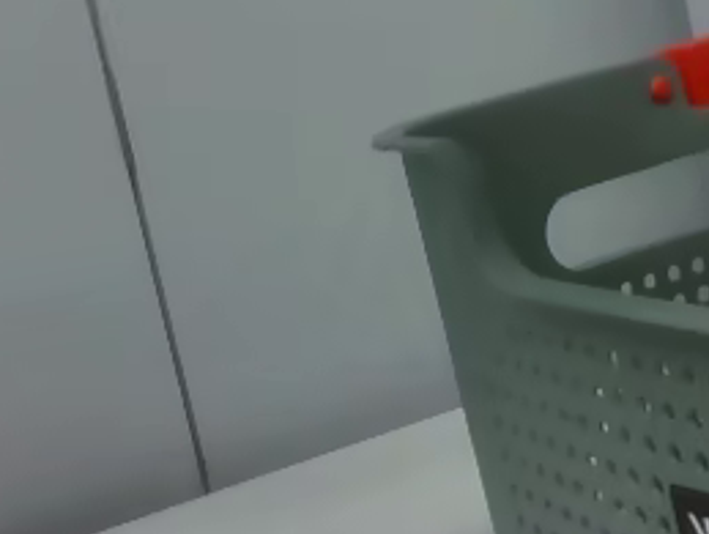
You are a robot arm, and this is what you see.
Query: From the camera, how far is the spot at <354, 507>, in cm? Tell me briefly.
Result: The distance between the lens and the spot at <354, 507> is 78.8 centimetres.
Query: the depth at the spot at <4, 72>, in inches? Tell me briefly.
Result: From the lens, the spot at <4, 72> is about 33.0 inches away.
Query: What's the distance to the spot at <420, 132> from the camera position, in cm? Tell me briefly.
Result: The camera is separated from the spot at <420, 132> by 52.5 centimetres.
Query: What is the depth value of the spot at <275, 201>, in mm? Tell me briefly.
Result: The spot at <275, 201> is at a depth of 901 millimetres.
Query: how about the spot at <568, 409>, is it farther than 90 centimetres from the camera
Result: no
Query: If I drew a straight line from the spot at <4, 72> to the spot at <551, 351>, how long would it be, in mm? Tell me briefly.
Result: Straight-line distance, the spot at <4, 72> to the spot at <551, 351>: 473 millimetres.
